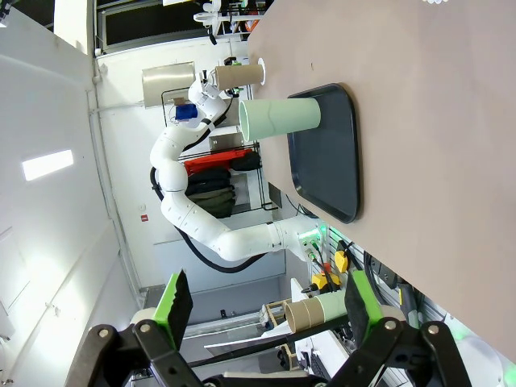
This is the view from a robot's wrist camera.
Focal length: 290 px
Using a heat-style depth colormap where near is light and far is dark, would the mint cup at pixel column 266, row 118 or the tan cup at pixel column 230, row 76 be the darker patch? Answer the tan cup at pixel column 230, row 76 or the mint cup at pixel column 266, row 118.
the tan cup

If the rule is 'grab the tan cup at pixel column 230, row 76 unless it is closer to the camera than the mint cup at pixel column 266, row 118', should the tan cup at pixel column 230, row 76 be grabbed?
yes

